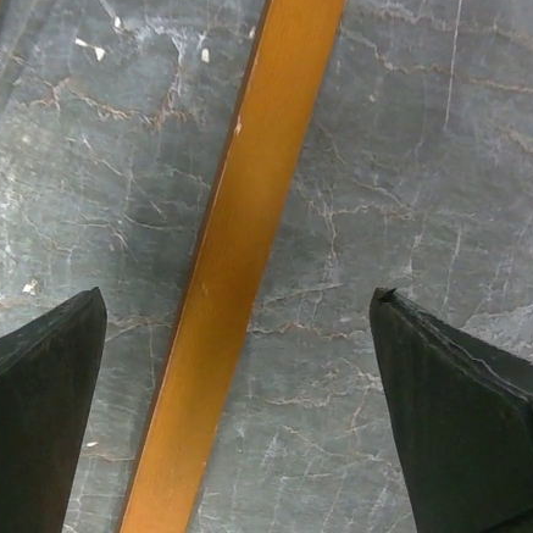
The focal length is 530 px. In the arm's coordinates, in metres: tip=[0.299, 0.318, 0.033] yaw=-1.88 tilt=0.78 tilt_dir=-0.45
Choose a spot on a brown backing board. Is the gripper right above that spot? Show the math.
Brown backing board: pixel (200, 361)
Spot straight below the gripper: (227, 285)
Gap right in the image ≈ -0.010 m
Gap up in the image ≈ -0.025 m
Image right, in the arm's axes = (cos(yaw), sin(yaw)) = (cos(-1.88), sin(-1.88)) = (-0.304, -0.953)
Image up, in the arm's axes = (-sin(yaw), cos(yaw)) = (0.953, -0.304)
Move = gap right × image right + gap up × image up = -0.010 × (-0.304, -0.953) + (-0.025) × (0.953, -0.304) = (-0.021, 0.017) m
Target = tip + move = (0.299, 0.318) + (-0.021, 0.017) = (0.278, 0.335) m
Distance to move = √((-0.021)² + 0.017²) = 0.027 m
Lined up (within 0.02 m)? 0.027 ≥ 0.02, so no
